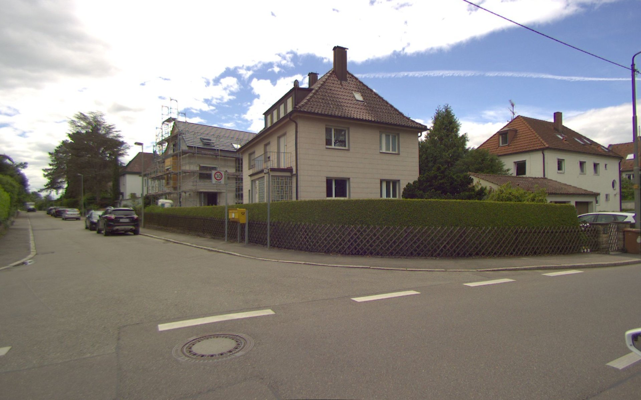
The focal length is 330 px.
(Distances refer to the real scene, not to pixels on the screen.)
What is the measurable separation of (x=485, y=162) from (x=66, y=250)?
27756 millimetres

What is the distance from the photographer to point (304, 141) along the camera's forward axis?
58.2 feet

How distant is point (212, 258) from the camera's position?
10.7 meters

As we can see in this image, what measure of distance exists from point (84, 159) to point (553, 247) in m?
66.1

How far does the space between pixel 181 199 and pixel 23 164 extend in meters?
35.2

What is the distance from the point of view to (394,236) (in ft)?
34.5

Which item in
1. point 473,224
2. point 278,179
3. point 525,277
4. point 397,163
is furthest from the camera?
point 397,163

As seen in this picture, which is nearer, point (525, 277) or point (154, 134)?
point (525, 277)

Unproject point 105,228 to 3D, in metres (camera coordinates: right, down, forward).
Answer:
(-12.93, 1.51, 19.53)

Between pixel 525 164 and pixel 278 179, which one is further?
pixel 525 164

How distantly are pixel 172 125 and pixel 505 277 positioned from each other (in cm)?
3956

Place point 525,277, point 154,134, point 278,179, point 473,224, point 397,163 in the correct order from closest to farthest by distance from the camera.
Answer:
point 525,277, point 473,224, point 278,179, point 397,163, point 154,134

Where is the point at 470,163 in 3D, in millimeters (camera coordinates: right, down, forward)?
(12447, -3180, 27665)

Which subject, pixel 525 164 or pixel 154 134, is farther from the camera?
pixel 154 134

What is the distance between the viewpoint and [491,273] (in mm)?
8050

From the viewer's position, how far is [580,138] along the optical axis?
1371 inches

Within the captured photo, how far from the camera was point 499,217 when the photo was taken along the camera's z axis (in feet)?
37.1

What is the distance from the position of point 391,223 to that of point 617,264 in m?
6.76

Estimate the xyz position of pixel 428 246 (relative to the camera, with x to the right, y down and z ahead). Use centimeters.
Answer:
(340, 135, 1060)

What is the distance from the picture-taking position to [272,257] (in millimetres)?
10442

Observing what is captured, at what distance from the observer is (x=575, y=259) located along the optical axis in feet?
32.3

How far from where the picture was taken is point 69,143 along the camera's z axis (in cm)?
5775

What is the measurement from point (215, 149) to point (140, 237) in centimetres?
2158
